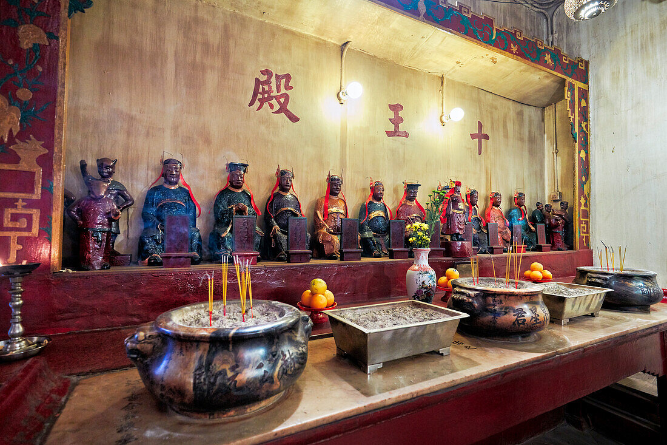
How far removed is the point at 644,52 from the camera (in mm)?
4133

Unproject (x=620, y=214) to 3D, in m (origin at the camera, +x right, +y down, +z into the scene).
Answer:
(3.98, -0.11, 4.39)

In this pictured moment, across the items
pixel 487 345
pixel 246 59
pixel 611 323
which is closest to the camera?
pixel 487 345

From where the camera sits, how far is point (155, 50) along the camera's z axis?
2.84 meters

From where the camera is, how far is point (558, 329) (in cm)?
207

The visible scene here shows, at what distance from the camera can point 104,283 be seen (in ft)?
6.13

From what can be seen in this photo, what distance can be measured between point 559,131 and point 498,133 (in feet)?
3.80

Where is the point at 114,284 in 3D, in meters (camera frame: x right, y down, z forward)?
(-1.31, 0.37, 1.89)

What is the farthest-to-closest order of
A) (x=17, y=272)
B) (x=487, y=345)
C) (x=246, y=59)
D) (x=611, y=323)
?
(x=246, y=59) > (x=611, y=323) > (x=487, y=345) > (x=17, y=272)

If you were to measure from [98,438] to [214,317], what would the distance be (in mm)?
517

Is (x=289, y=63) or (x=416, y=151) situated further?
(x=416, y=151)

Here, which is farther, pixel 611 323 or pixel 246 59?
pixel 246 59

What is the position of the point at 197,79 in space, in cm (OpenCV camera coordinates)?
(-129, -135, 299)

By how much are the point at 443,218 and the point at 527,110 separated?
3.06 m

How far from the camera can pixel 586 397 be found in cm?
296

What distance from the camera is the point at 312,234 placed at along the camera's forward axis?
3.41 meters

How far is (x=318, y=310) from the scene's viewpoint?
1997mm

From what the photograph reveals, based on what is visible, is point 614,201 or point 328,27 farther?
point 614,201

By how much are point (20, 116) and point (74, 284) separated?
3.18ft

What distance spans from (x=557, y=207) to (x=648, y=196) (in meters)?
1.01

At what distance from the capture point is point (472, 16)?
3.67 metres

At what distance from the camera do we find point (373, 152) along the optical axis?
3.92 metres

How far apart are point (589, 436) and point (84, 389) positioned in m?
3.92
